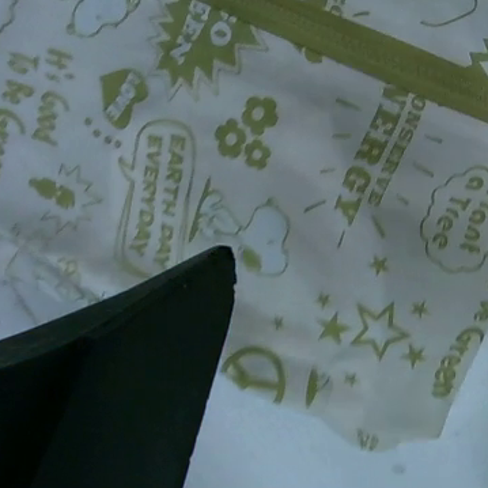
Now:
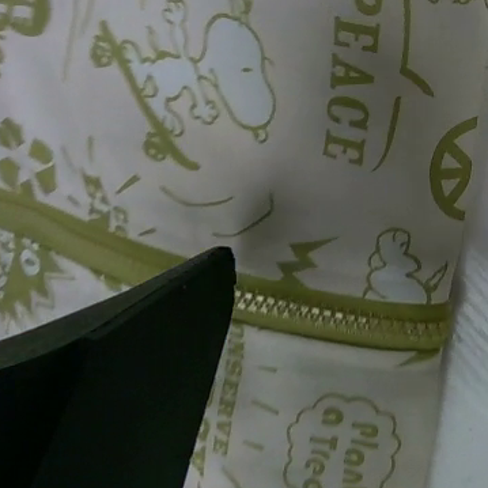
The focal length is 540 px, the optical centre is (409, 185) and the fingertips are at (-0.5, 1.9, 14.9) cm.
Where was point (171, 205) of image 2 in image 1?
out of view
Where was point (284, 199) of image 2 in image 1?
[487, 1]
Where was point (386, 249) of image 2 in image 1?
out of view
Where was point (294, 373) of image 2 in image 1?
[455, 145]
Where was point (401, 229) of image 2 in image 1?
out of view
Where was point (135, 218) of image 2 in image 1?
[351, 1]
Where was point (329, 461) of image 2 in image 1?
[457, 219]
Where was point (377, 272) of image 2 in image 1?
out of view
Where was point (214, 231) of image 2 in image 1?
[422, 20]
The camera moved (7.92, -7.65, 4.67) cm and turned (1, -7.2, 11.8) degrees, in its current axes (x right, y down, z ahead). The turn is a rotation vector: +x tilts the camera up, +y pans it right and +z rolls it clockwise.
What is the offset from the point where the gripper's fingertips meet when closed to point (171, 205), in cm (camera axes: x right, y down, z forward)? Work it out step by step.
In image 1: out of view, so can't triangulate
Depth by eye ~ 16.0 cm
Right of the camera = (x - centre x) * depth / focal length = (171 - 409) * 16.0 / 540 = -7.1 cm
Down from the camera = (y - centre y) * depth / focal length = (205 - 185) * 16.0 / 540 = 0.6 cm
Offset = (right, down, depth) - fingertips = (-7.1, 0.6, 16.0) - (-0.5, 1.9, 14.9) = (-6.6, -1.3, 1.1) cm
Between the fingers? no
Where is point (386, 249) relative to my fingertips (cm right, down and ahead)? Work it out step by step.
In image 1: out of view, so can't triangulate
Depth by eye ~ 15.3 cm
Right of the camera = (x - centre x) * depth / focal length = (386 - 409) * 15.3 / 540 = -0.7 cm
Down from the camera = (y - centre y) * depth / focal length = (249 - 185) * 15.3 / 540 = 1.8 cm
Offset = (right, down, depth) - fingertips = (-0.7, 1.8, 15.3) - (-0.5, 1.9, 14.9) = (-0.2, -0.1, 0.4) cm
Between the fingers? yes
